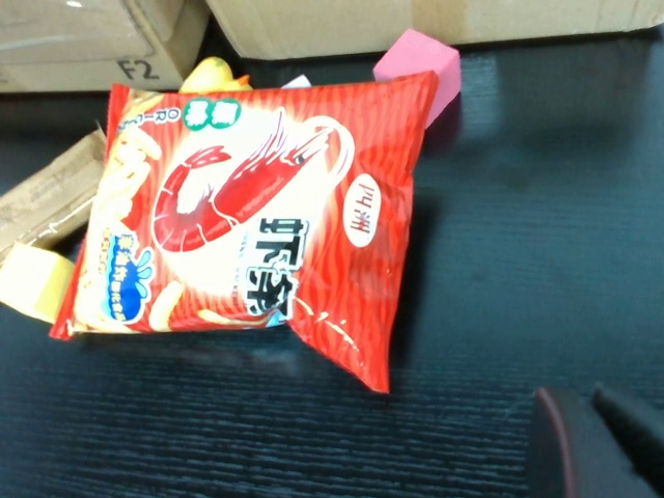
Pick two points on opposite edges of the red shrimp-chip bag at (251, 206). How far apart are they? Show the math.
Actual size ≈ 17.5 cm
Edges: (101, 183), (408, 232)
Size in pixels = √((408 - 101)² + (232 - 183)²) = 311 px
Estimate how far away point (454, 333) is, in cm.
33.1
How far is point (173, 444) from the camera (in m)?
0.34
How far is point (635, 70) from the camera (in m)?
0.37
